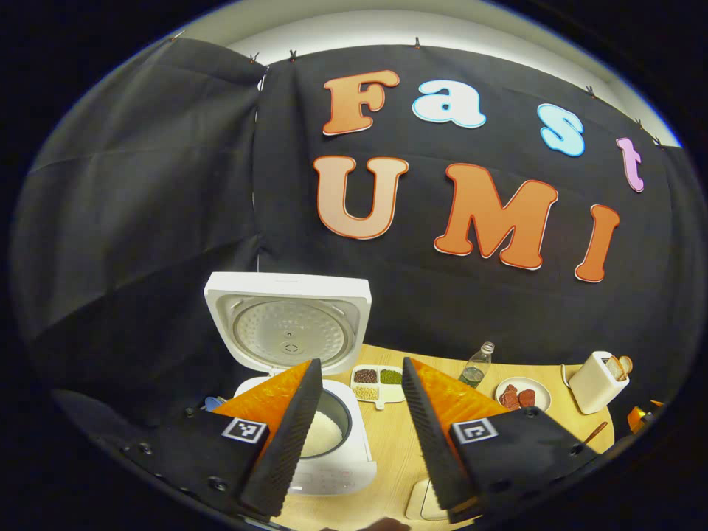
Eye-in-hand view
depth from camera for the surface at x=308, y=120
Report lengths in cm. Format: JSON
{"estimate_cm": 73.3}
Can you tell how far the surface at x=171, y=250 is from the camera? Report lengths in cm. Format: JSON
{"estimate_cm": 55.7}
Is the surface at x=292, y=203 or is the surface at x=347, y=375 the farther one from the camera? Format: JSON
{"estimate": "surface at x=292, y=203"}
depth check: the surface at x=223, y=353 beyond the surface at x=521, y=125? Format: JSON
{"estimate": true}
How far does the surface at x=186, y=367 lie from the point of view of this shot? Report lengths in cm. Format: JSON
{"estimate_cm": 63.5}
